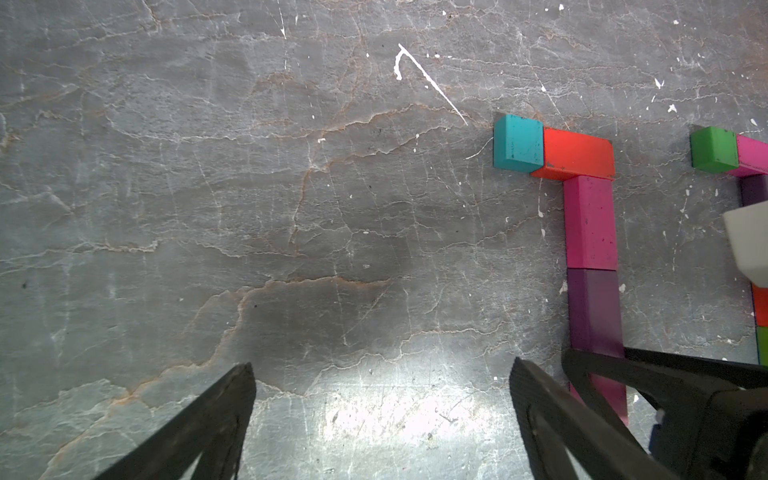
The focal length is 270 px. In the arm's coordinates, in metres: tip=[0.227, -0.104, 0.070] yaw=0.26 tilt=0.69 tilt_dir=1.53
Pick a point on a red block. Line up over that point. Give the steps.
Red block: pixel (577, 154)
Where the gripper would land: (357, 344)
Error right in the image: about 0.151 m
Error up in the image: about 0.115 m
Image right, in the arm's axes = (cos(yaw), sin(yaw)) = (cos(0.26), sin(0.26)) = (0.966, 0.257)
Image up, in the arm's axes = (-sin(yaw), cos(yaw)) = (-0.257, 0.966)
Move = error right * image right + error up * image up = 0.151 * (0.966, 0.257) + 0.115 * (-0.257, 0.966) = (0.116, 0.150) m
Target = tip + move = (0.227, -0.104) + (0.116, 0.150) = (0.343, 0.046) m
Distance to move = sqrt(0.116^2 + 0.150^2) = 0.190 m
Lined up before the move (within 0.02 m)? 0.190 >= 0.02, so no
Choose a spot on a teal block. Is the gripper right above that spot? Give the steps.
Teal block: pixel (518, 134)
Where the gripper would land: (357, 344)
Error right in the image: about 0.103 m
Error up in the image: about 0.124 m
Image right, in the arm's axes = (cos(yaw), sin(yaw)) = (cos(0.26), sin(0.26)) = (0.966, 0.257)
Image up, in the arm's axes = (-sin(yaw), cos(yaw)) = (-0.257, 0.966)
Move = error right * image right + error up * image up = 0.103 * (0.966, 0.257) + 0.124 * (-0.257, 0.966) = (0.068, 0.146) m
Target = tip + move = (0.227, -0.104) + (0.068, 0.146) = (0.295, 0.042) m
Distance to move = sqrt(0.068^2 + 0.146^2) = 0.161 m
Lined up (within 0.02 m)? 0.161 >= 0.02, so no
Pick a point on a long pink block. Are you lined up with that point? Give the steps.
Long pink block: pixel (588, 195)
Where the gripper would land: (357, 344)
Error right in the image: about 0.158 m
Error up in the image: about 0.087 m
Image right, in the arm's axes = (cos(yaw), sin(yaw)) = (cos(0.26), sin(0.26)) = (0.966, 0.257)
Image up, in the arm's axes = (-sin(yaw), cos(yaw)) = (-0.257, 0.966)
Move = error right * image right + error up * image up = 0.158 * (0.966, 0.257) + 0.087 * (-0.257, 0.966) = (0.130, 0.125) m
Target = tip + move = (0.227, -0.104) + (0.130, 0.125) = (0.357, 0.021) m
Distance to move = sqrt(0.130^2 + 0.125^2) = 0.180 m
Lined up (within 0.02 m)? 0.180 >= 0.02, so no
